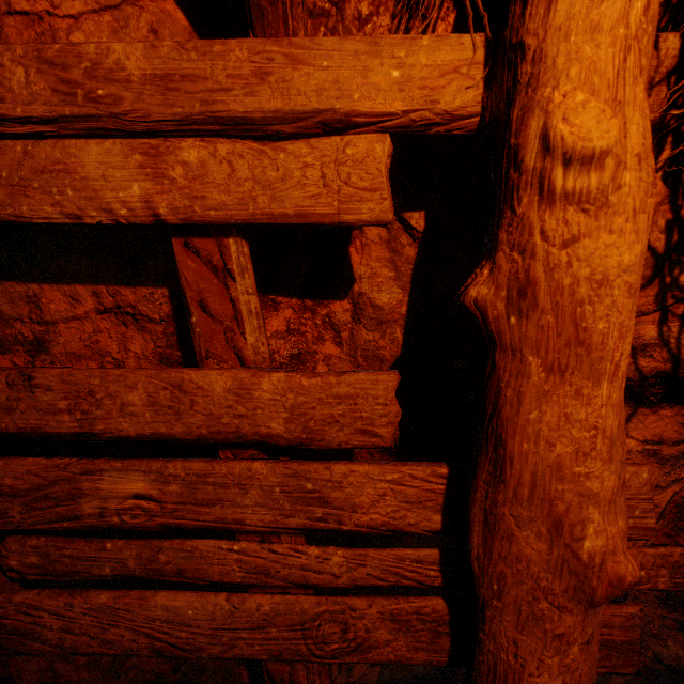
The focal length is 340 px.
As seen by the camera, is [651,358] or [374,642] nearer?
[374,642]

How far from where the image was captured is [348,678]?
1.98 m

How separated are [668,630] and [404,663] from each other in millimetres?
1951

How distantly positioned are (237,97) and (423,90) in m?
0.54

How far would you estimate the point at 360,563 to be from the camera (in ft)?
3.79

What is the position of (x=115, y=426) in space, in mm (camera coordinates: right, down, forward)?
(-731, 275, 1106)

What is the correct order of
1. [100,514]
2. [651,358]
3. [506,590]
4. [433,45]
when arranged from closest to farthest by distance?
[506,590]
[433,45]
[100,514]
[651,358]

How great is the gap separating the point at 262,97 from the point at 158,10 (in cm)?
78

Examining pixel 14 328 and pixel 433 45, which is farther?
pixel 14 328

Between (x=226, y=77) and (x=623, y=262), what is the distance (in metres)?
1.16

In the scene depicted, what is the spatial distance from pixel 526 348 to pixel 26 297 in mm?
1933

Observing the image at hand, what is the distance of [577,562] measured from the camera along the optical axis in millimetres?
825

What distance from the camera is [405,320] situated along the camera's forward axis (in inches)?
61.5

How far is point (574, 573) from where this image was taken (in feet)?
2.74

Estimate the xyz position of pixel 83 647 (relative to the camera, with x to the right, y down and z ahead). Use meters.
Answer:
(-0.91, 1.07, 1.20)

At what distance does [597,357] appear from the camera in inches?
30.7

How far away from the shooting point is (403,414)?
1.67 m

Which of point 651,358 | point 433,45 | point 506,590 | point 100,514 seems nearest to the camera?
point 506,590

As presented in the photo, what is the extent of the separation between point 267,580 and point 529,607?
2.64ft

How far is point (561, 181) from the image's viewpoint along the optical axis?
726mm

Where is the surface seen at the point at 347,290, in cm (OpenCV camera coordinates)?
(3, -24, 155)

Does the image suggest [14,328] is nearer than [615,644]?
No

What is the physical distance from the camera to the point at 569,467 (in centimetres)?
81
